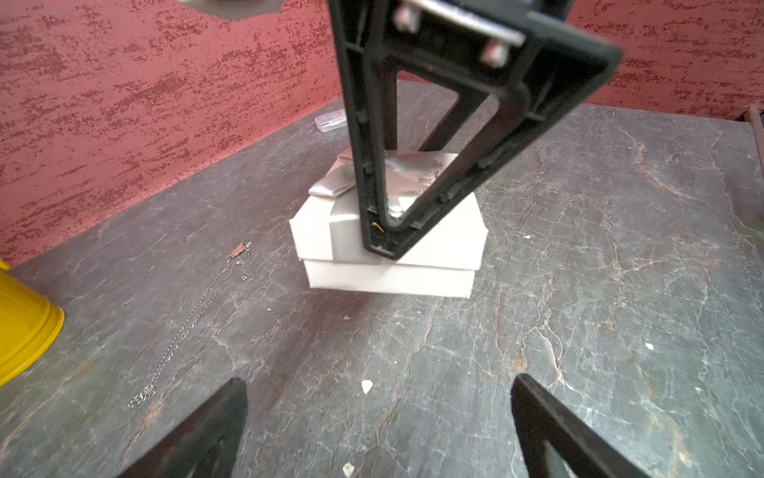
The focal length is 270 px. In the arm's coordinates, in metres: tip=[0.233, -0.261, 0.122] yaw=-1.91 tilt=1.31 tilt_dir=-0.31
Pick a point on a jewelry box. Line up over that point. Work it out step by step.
Jewelry box: at (447, 244)
Spot straight below the gripper: (398, 464)
Offset right in the picture: about 0.028 m
Offset up in the picture: about 0.034 m
Picture right, in the arm's axes = (cos(yaw), sin(yaw)) = (cos(-1.91), sin(-1.91)) = (-0.333, -0.943)
Picture up, in the arm's axes = (-sin(yaw), cos(yaw)) = (0.943, -0.333)
Move = offset right * picture right + offset up * picture up = 0.028 * (-0.333, -0.943) + 0.034 * (0.943, -0.333) = (0.023, -0.038) m
New position = tip + move = (0.233, -0.261) + (0.023, -0.038) = (0.256, -0.299) m
Length of the move = sqrt(0.023^2 + (-0.038)^2) = 0.044 m
Already lined up (within 0.02 m)? 0.044 >= 0.02, so no
